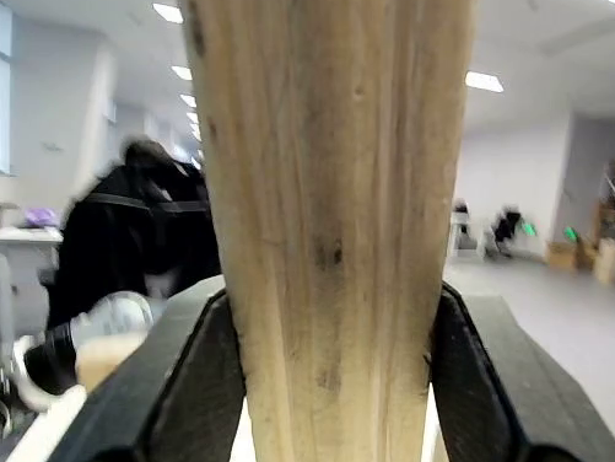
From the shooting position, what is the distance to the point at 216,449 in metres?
0.071

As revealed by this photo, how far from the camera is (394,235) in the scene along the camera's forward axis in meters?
0.070

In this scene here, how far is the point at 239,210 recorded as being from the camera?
72 mm

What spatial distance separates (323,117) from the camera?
64mm

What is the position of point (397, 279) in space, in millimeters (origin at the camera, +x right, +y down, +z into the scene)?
(18, 10, 72)

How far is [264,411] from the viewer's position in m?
0.089

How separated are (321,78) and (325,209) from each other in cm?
2.2

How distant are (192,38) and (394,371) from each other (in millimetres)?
76

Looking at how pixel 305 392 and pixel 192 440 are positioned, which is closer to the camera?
pixel 192 440

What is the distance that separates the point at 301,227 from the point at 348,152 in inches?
0.63

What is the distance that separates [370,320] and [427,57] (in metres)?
0.049

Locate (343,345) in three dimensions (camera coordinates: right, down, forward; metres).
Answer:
(0.008, 0.025, 0.078)

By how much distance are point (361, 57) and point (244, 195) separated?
1.22 inches

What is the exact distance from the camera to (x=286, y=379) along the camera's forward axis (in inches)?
3.27

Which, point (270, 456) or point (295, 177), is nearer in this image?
point (295, 177)

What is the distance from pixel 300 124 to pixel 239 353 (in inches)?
2.02

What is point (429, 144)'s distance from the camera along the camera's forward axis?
0.066 meters

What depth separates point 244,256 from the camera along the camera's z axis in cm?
7.4

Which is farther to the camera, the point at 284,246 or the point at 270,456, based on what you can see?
the point at 270,456

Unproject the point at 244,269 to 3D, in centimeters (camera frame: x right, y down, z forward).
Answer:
(-1.2, 0.8, 7.5)

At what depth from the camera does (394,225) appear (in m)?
0.069
